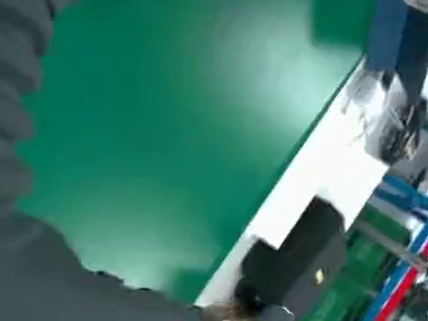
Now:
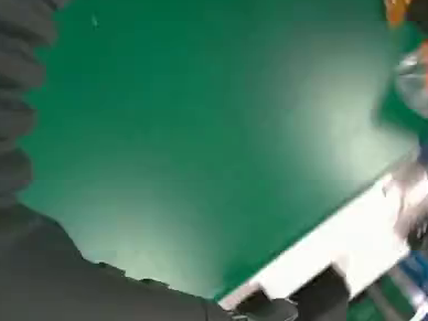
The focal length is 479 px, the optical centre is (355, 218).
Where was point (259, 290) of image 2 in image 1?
[258, 241]
